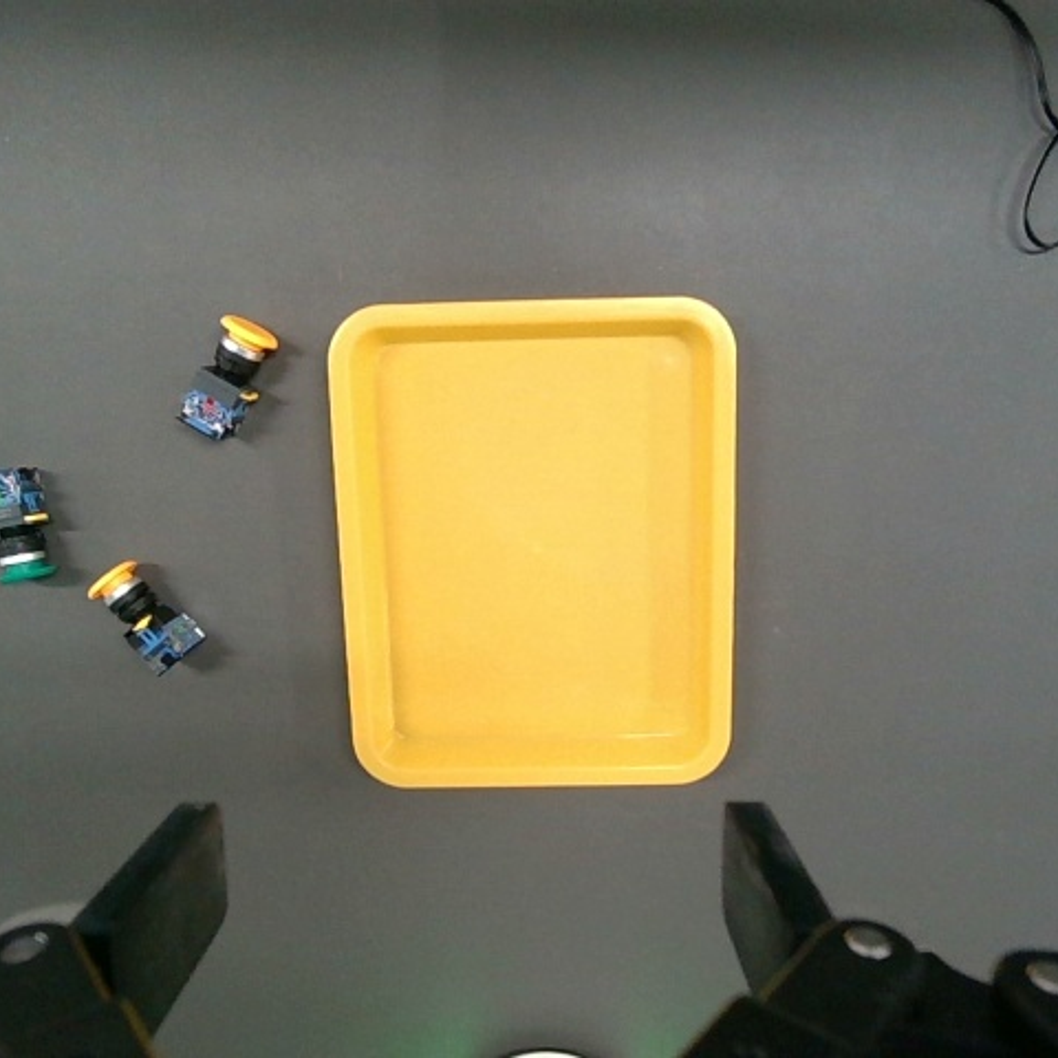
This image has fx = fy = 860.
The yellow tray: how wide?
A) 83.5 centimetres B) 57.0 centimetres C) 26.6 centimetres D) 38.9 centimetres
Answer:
C
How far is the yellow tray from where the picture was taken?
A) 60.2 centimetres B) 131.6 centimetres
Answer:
A
